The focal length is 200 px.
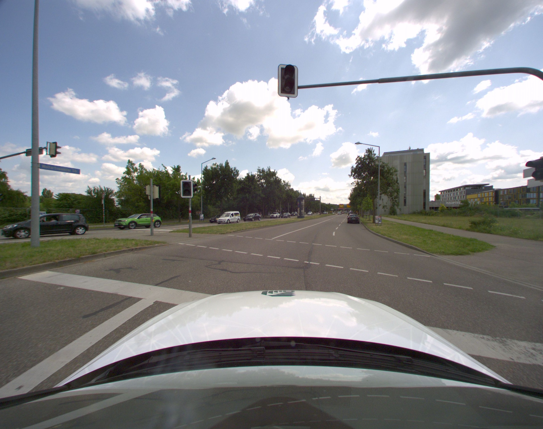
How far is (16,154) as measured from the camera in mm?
13619

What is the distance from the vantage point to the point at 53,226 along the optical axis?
1263 centimetres

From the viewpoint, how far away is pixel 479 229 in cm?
1615

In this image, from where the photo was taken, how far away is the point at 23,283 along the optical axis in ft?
13.3

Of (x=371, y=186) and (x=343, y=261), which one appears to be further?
(x=371, y=186)

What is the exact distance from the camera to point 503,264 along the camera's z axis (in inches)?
255

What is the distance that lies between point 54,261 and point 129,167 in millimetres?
26546

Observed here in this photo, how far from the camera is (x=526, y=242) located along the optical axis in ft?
34.5

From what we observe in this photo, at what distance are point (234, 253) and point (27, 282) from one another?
4.76 m

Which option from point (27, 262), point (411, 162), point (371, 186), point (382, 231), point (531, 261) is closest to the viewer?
point (27, 262)

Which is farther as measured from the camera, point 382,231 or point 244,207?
point 244,207

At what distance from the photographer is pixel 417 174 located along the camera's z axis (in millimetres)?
76949

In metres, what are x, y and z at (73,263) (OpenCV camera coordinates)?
(-5.54, 1.37, 5.58)

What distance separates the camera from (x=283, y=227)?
63.0ft

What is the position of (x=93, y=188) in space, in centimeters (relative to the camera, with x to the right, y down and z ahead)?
(-2204, -298, 2465)

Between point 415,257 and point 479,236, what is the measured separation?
9.97 meters

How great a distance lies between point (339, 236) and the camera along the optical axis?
44.6 ft

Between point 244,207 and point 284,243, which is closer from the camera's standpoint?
point 284,243

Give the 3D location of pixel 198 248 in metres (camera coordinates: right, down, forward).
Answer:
(-3.05, 1.38, 8.04)

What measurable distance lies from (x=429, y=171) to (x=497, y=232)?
76.1 meters

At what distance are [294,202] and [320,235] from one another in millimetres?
63807

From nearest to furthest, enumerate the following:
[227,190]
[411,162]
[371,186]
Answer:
1. [371,186]
2. [227,190]
3. [411,162]

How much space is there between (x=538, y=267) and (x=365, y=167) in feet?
76.3
